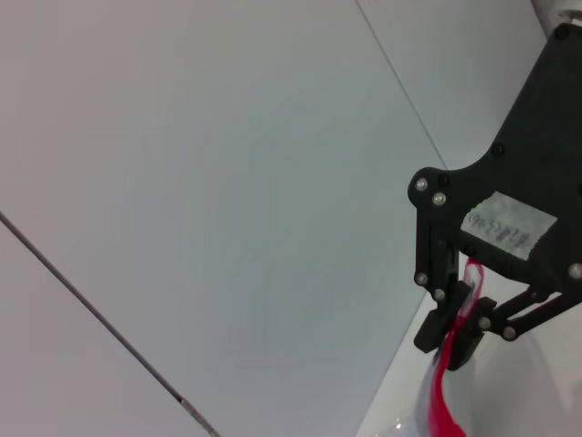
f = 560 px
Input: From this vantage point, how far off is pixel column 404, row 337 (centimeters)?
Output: In camera coordinates, pixel column 404, row 337 has a depth of 55 centimeters.
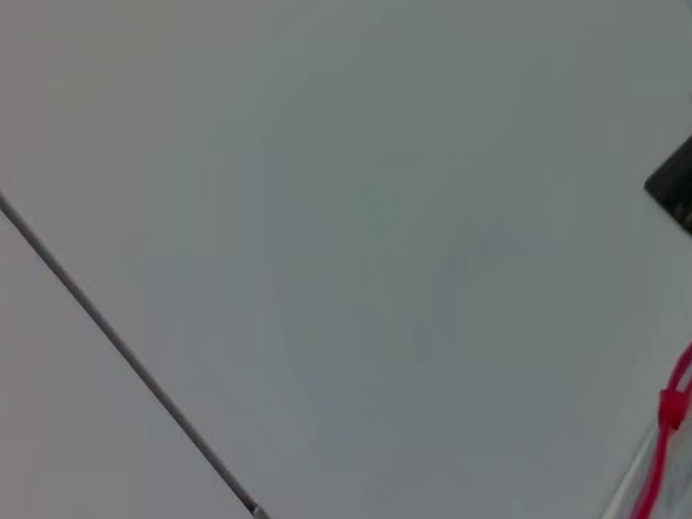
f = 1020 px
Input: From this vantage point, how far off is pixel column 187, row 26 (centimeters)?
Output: In camera coordinates, pixel column 187, row 26 has a depth of 38 centimeters.
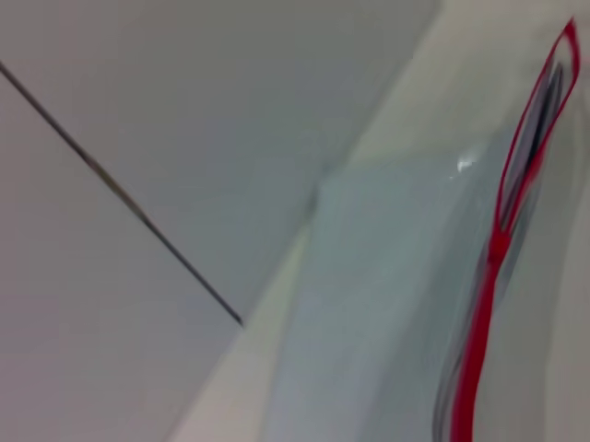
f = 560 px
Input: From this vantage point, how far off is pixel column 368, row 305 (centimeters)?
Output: In camera coordinates, pixel column 368, row 305 has a depth of 35 centimeters.
